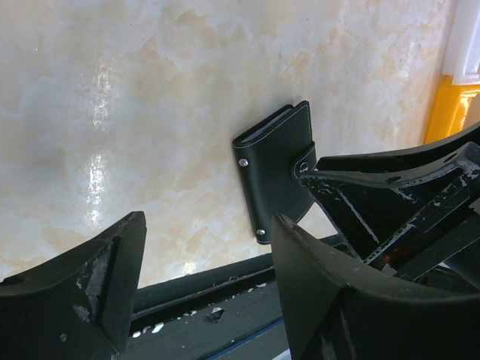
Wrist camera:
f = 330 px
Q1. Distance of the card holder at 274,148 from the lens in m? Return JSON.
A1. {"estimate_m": 0.253}

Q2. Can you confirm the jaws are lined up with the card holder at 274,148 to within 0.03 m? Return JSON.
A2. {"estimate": false}

